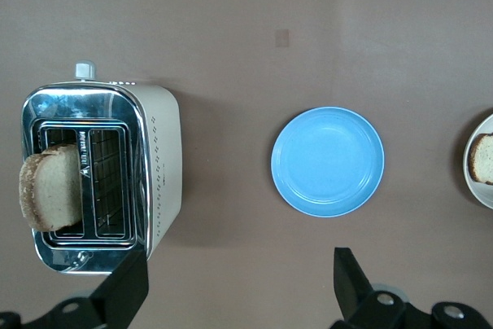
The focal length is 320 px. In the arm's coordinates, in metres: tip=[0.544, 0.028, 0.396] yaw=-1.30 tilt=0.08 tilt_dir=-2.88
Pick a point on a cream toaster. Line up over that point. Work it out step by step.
Cream toaster: at (154, 167)
Going straight down, the gripper lands at: (257, 134)
Offset right in the picture ≈ -0.130 m
Offset up in the picture ≈ -0.015 m
Picture right, in the arm's axes = (cos(yaw), sin(yaw)) = (cos(-1.30), sin(-1.30)) = (0.267, -0.964)
Picture up, in the arm's axes = (-sin(yaw), cos(yaw)) = (0.964, 0.267)
Move = offset right × picture right + offset up × picture up = -0.130 × (0.267, -0.964) + (-0.015) × (0.964, 0.267) = (-0.049, 0.121) m
New position = tip + move = (0.544, 0.028) + (-0.049, 0.121) = (0.495, 0.149) m
Distance to move = √((-0.049)² + 0.121²) = 0.131 m
Already lined up (within 0.02 m)? 0.131 ≥ 0.02, so no
